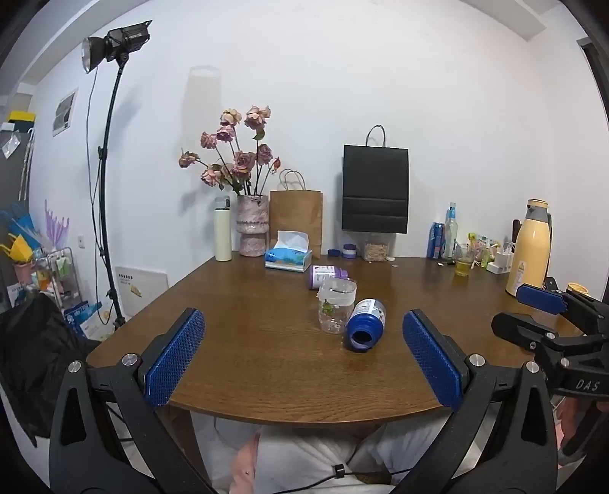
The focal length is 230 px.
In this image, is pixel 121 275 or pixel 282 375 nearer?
pixel 282 375

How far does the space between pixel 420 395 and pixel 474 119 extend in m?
1.224

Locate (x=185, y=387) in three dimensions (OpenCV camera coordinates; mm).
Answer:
(-159, 198, 243)

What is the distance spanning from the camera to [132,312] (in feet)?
3.614

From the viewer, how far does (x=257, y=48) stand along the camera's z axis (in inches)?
31.94

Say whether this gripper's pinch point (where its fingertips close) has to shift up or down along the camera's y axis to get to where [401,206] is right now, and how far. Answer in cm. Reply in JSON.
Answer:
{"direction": "up", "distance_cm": 16.4}

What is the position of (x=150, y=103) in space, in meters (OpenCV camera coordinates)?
(-0.794, -0.722, 0.877)

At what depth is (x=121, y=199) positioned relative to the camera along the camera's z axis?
98.0cm

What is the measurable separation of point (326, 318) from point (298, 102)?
2.846 ft

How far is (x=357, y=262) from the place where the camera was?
0.881 metres

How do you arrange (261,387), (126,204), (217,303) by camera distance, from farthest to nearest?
1. (126,204)
2. (217,303)
3. (261,387)

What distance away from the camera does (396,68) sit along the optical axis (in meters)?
0.800

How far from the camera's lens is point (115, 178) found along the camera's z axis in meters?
0.958

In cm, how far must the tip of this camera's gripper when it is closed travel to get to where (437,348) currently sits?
7.8

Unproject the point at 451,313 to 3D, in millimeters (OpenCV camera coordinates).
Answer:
(358, 172, 462)

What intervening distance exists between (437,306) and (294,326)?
14.23 inches

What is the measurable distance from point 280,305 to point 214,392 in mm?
284

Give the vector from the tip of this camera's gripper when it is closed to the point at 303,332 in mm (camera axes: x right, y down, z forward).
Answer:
(3, 134, 283)

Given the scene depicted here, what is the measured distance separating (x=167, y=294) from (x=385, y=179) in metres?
0.790

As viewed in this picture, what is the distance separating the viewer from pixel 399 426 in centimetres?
33.9

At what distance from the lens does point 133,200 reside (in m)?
0.981

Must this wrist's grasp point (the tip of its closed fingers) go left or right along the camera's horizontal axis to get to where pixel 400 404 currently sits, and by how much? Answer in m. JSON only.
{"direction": "right", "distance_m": 0.127}

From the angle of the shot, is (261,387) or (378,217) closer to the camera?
(261,387)

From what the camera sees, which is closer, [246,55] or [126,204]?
[246,55]

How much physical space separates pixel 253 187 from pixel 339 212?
36.7 centimetres

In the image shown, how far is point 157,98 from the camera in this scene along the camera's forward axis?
2.860 ft

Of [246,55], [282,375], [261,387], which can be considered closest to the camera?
[261,387]
